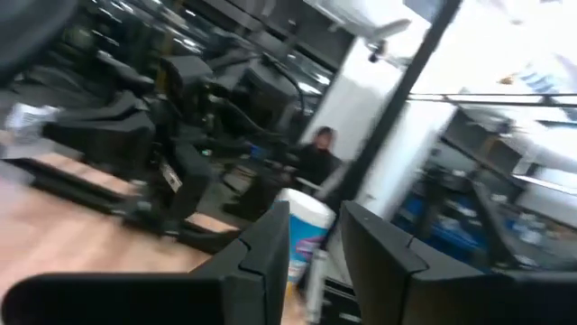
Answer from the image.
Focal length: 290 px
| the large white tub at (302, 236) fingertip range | 44.5 centimeters |
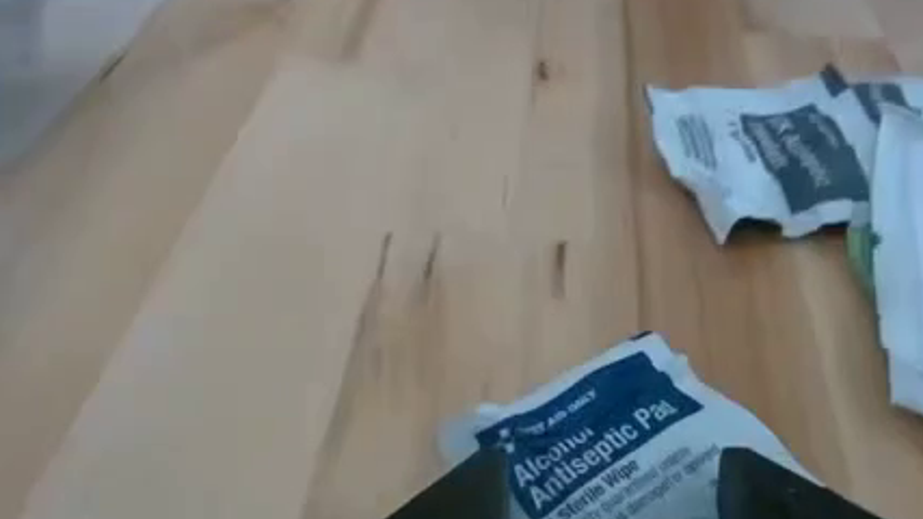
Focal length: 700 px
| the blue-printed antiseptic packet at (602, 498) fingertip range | 0.5 centimeters |
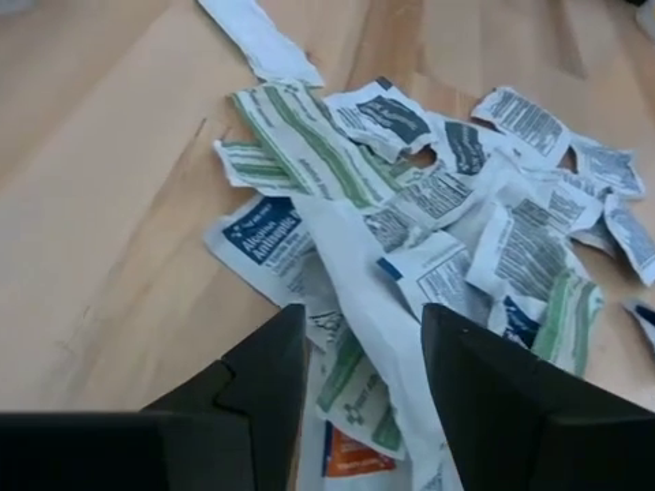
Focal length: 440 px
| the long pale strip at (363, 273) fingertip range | 3.4 centimeters |
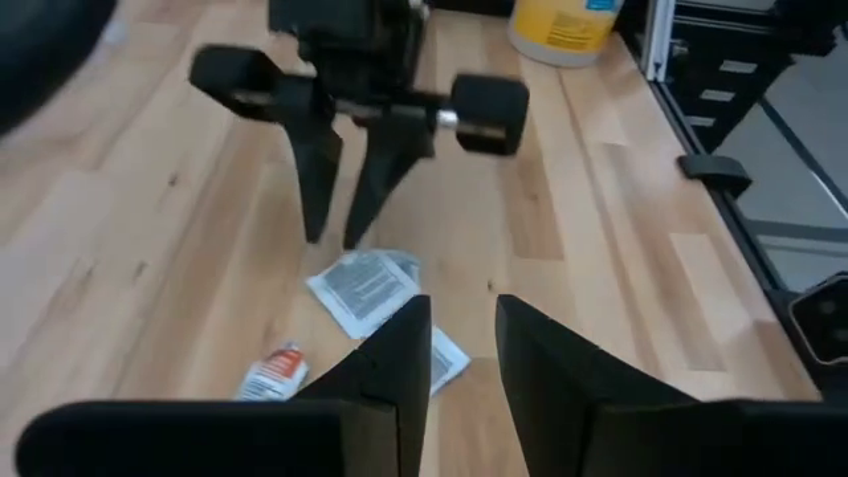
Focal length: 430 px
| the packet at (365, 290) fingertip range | 15.5 centimeters |
